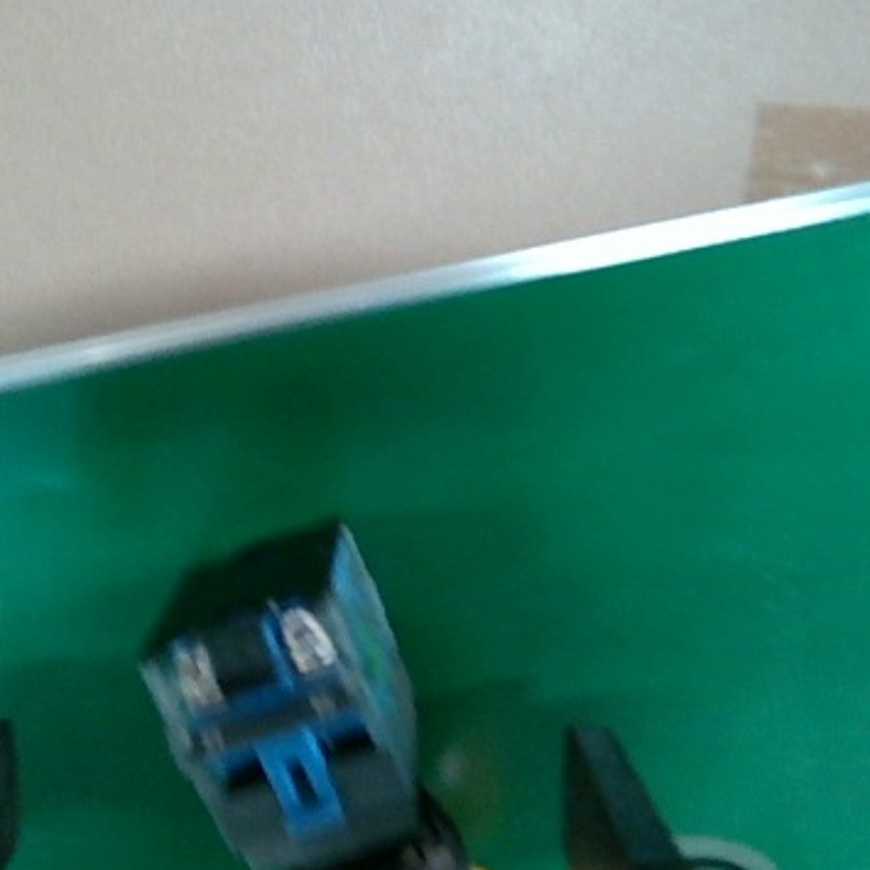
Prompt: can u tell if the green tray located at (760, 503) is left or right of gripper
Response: Pretty sure it's right.

